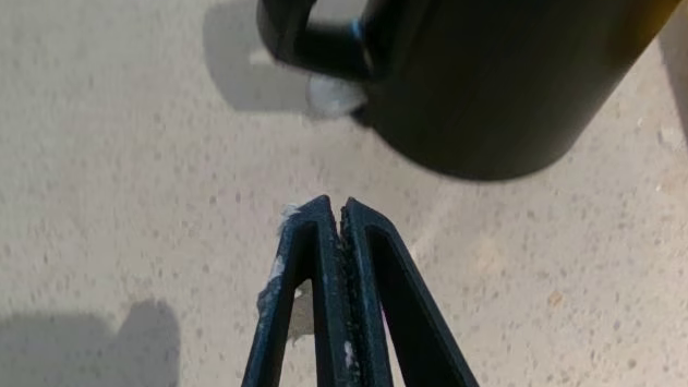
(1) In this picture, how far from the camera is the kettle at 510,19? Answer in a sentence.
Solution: The camera sees the kettle at 510,19 at a depth of 277 mm.
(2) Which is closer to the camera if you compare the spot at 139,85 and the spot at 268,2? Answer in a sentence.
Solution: Of the spot at 139,85 and the spot at 268,2, the camera is closer to the spot at 268,2.
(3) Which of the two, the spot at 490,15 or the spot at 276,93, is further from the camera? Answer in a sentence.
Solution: Of the spot at 490,15 and the spot at 276,93, the one farther from the camera is the spot at 276,93.
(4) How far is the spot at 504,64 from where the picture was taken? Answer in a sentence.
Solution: The camera is separated from the spot at 504,64 by 297 mm.
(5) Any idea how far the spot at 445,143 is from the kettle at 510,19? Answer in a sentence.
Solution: The actual distance between the spot at 445,143 and the kettle at 510,19 is close to 83 mm.
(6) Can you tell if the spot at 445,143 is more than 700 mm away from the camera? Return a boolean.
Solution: false
